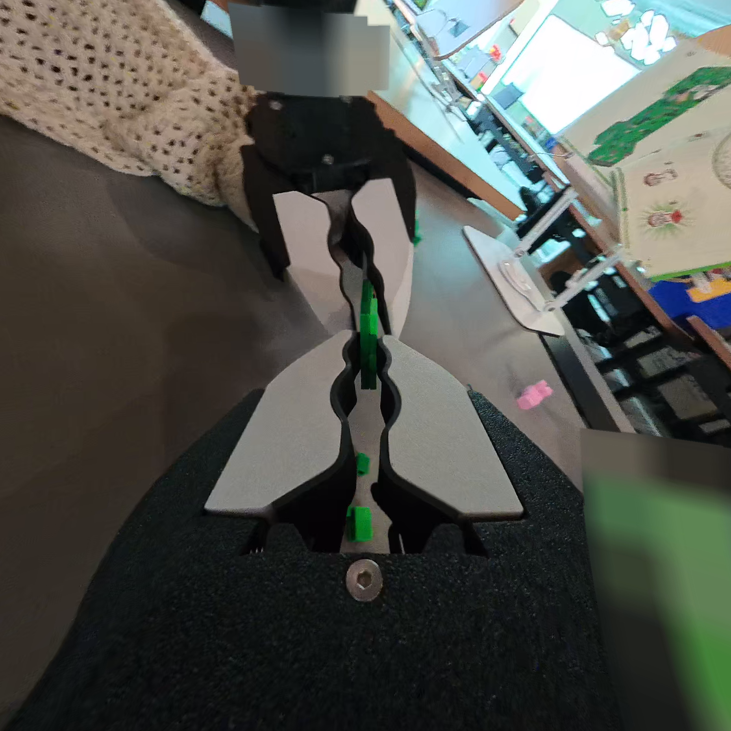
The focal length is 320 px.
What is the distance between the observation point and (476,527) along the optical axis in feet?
0.20

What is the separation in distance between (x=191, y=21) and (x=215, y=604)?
596 millimetres

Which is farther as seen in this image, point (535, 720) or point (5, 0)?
point (5, 0)

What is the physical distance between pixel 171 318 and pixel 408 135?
0.57 meters

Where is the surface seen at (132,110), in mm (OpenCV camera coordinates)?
(-157, -172, 212)

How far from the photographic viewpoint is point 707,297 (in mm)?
331

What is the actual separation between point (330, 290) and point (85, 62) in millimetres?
217

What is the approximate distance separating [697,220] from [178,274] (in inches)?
19.61

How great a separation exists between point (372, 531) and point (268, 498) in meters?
0.14

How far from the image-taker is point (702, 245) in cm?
32.9

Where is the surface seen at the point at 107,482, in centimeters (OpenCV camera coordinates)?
(-10.4, 4.7, 12.9)

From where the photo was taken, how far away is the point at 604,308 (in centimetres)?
213.5

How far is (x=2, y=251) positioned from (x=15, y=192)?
0.04 m

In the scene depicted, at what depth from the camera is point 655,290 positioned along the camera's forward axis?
1456mm

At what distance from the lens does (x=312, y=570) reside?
51 mm

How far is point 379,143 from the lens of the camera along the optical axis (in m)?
0.18

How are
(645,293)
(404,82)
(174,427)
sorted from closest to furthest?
1. (174,427)
2. (404,82)
3. (645,293)

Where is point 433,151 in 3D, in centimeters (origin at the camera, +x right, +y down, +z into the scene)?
(12.6, -40.2, 58.6)

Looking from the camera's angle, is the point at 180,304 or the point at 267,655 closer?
the point at 267,655

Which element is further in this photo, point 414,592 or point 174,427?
point 174,427

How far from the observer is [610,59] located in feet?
13.07

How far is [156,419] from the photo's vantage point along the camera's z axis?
0.493 ft

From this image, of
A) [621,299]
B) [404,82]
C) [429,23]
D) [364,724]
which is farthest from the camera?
[621,299]
